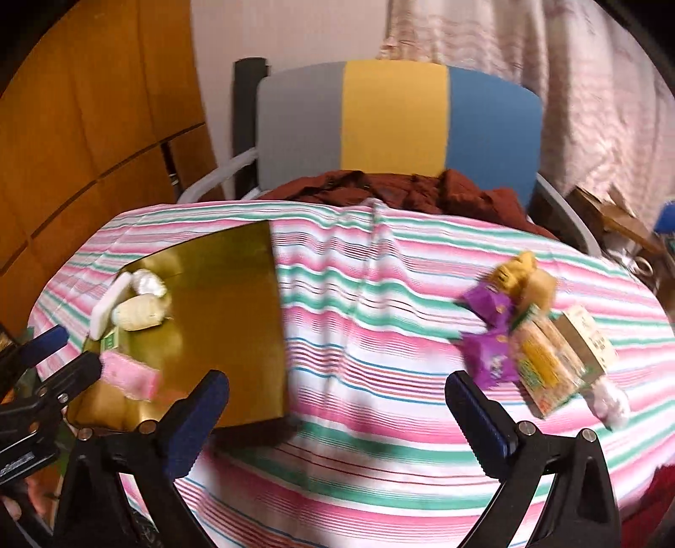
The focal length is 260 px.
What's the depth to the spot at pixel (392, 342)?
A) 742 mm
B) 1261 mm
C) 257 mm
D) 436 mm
C) 257 mm
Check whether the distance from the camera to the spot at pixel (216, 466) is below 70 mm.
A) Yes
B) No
B) No
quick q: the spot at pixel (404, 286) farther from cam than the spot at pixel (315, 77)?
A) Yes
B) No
B) No
